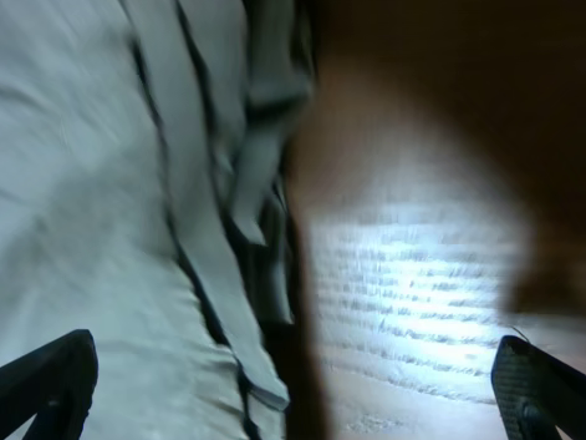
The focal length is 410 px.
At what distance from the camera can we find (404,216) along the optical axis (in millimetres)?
104

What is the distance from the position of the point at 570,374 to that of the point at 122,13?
13.8 cm

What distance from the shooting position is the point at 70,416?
85 mm

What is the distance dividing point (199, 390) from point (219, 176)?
0.320 ft

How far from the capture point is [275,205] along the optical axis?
0.388 ft

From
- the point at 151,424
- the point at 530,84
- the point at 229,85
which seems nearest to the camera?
the point at 530,84

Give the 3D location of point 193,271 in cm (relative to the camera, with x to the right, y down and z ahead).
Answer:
(-3.5, 1.8, 14.4)

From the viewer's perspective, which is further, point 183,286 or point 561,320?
point 183,286

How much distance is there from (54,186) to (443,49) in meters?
0.14

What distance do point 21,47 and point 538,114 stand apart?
15.5 cm

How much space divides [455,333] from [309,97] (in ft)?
0.25

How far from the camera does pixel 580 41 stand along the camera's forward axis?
76 millimetres

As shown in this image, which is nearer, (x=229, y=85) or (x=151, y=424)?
(x=229, y=85)

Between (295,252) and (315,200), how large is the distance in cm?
1.9

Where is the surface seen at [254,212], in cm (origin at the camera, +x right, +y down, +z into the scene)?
(-1.2, -0.2, 12.2)

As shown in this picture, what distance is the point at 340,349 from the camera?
5.14 inches

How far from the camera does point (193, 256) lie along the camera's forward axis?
0.462ft

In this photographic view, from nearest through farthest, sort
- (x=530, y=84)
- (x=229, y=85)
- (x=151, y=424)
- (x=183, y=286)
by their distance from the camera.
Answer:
1. (x=530, y=84)
2. (x=229, y=85)
3. (x=183, y=286)
4. (x=151, y=424)

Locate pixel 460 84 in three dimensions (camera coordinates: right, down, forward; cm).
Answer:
(3.7, -3.0, 8.7)

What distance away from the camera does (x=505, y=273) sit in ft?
0.33

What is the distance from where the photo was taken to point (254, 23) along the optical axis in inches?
3.93

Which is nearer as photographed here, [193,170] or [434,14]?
[434,14]

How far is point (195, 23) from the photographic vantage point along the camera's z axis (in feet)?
0.35
